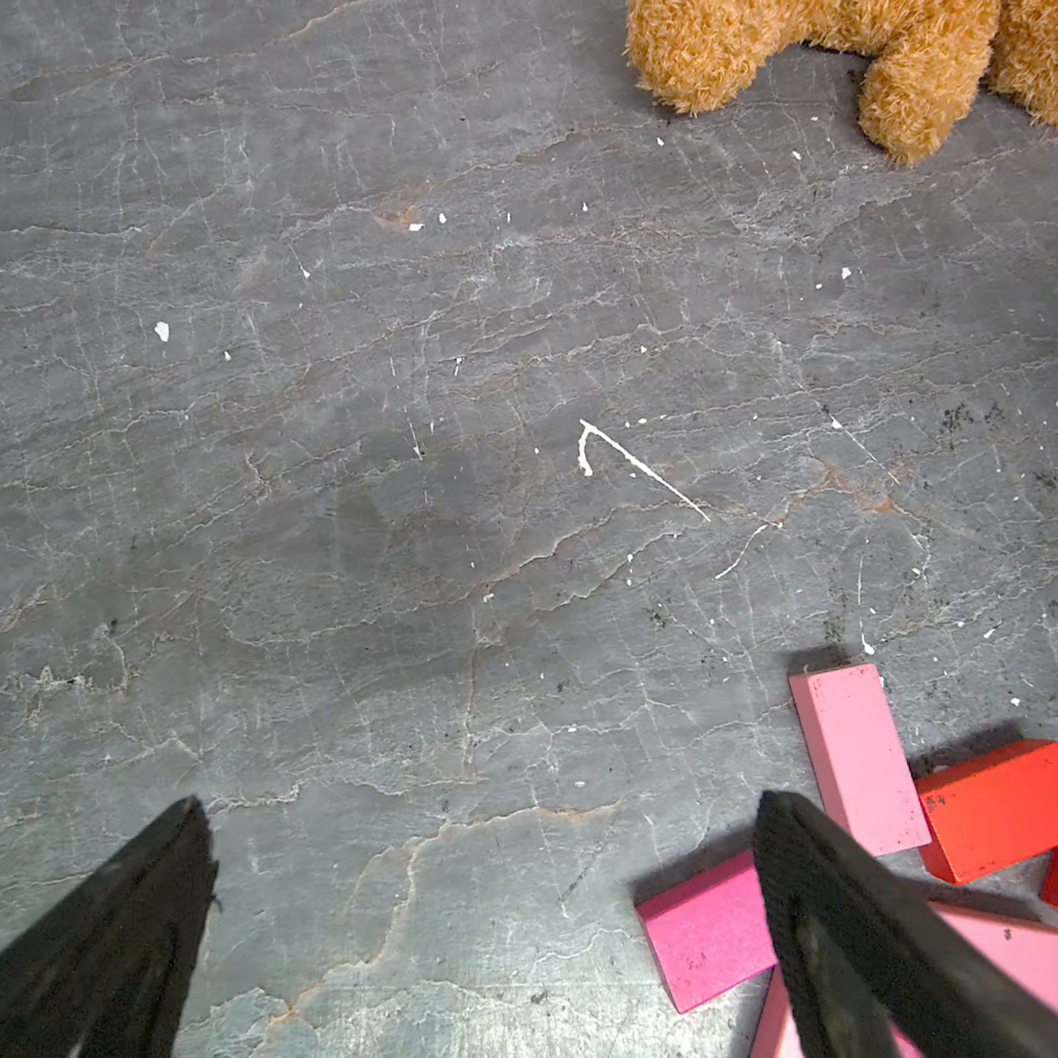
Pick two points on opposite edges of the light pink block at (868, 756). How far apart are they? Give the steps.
Real size ≈ 3.2 cm
Edges: (816, 773), (901, 746)
Size in pixels = √((901 − 816)² + (773 − 746)²) = 89 px
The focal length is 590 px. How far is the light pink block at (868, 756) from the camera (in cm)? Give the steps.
Depth = focal length × real size / size in pixels = 590 × 3.2 / 89 = 21.2 cm
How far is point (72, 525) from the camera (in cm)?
24.9
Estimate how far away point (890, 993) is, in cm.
6.3
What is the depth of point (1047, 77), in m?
0.29
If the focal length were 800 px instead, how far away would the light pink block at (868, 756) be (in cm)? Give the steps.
Depth = focal length × real size / size in pixels = 800 × 3.2 / 89 = 28.8 cm
